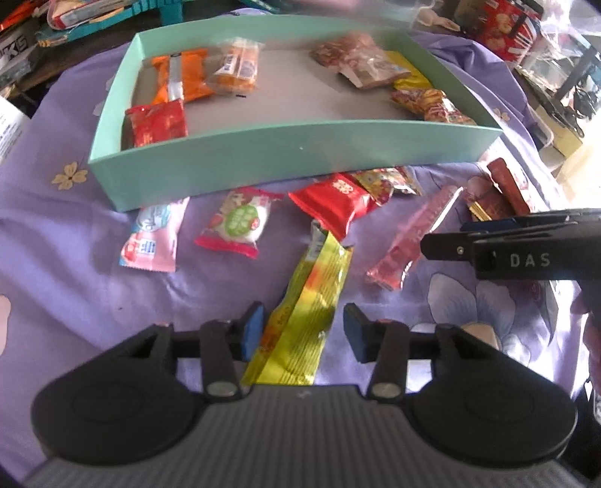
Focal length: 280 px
depth from camera for the long yellow-green packet seen at x=308, y=315
Give it in centimetres.
Answer:
Around 14.7 cm.
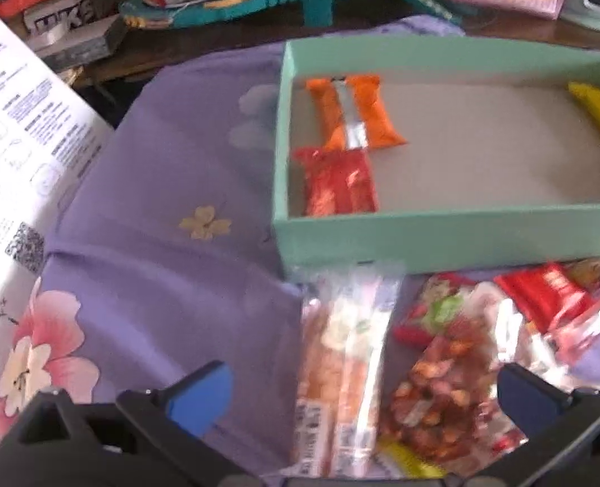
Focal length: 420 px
depth from camera for the big purple cloth seen at x=150, y=263
Give it in centimetres.
Answer:
Around 27.5 cm.
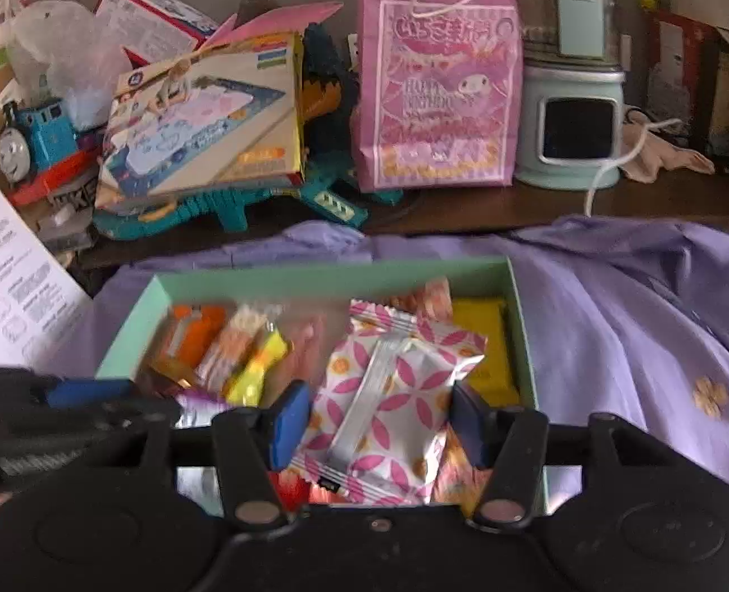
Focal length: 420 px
depth from camera for the yellow packet seen at x=496, y=350
Give it in centimetres.
Answer:
Around 33.2 cm.
